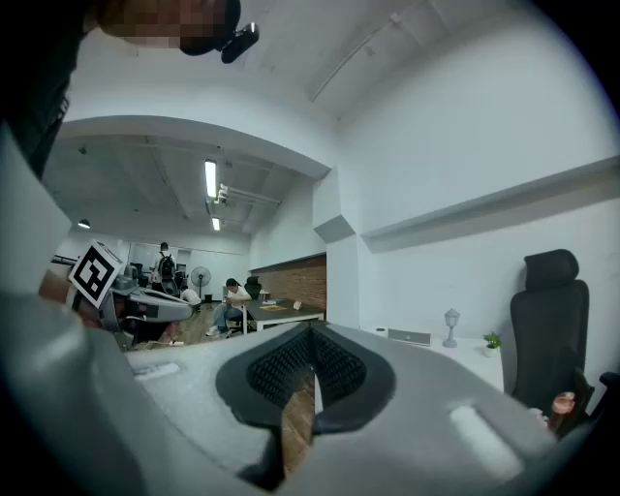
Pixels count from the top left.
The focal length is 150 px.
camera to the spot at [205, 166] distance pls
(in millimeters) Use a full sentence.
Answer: The camera is separated from the spot at [205, 166] by 2041 millimeters.
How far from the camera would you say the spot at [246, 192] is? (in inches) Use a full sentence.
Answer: The z-distance from the camera to the spot at [246, 192] is 116.1 inches.
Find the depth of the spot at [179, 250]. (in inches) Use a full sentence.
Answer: The z-distance from the camera to the spot at [179, 250] is 194.2 inches.
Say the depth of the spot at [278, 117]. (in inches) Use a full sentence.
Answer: Seen from the camera, the spot at [278, 117] lies at a depth of 43.4 inches.
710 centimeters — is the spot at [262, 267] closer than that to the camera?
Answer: yep
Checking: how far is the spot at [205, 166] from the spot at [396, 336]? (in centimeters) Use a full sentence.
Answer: In the real scene, the spot at [205, 166] and the spot at [396, 336] are separated by 328.8 centimeters, point to point.
